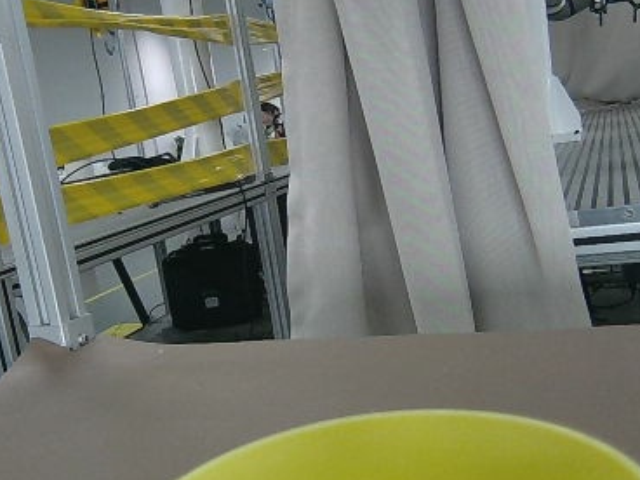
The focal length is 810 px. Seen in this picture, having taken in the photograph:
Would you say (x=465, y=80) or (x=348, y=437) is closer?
(x=348, y=437)

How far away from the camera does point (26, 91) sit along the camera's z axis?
54.6 centimetres

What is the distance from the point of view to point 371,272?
1087 mm

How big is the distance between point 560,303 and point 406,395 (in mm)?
621

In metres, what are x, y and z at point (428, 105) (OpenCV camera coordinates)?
(0.132, -0.164, 0.992)

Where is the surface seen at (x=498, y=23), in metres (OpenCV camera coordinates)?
(0.208, -0.253, 0.957)

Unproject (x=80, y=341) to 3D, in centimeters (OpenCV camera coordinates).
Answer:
(-17.1, 7.3, 57.2)

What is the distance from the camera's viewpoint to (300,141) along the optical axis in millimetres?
1075

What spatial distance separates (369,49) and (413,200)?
0.628 feet

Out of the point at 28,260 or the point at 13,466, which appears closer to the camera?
the point at 13,466

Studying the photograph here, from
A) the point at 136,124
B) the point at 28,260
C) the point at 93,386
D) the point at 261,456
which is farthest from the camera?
the point at 136,124

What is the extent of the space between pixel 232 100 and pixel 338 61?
1.368 metres

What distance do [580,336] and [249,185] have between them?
1.947 metres

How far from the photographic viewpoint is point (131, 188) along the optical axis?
6.053ft

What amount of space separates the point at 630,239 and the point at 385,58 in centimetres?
37.7

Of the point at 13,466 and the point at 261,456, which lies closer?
the point at 261,456

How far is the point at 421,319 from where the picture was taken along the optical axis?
0.992 meters

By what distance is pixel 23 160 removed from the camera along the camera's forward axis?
539 mm

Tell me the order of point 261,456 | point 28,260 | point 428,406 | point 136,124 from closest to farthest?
point 261,456, point 428,406, point 28,260, point 136,124

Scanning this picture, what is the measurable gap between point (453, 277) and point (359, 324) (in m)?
0.171

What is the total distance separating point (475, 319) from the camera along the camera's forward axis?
40.24 inches

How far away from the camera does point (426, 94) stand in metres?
0.991

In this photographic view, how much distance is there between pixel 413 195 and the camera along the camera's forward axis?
985 mm
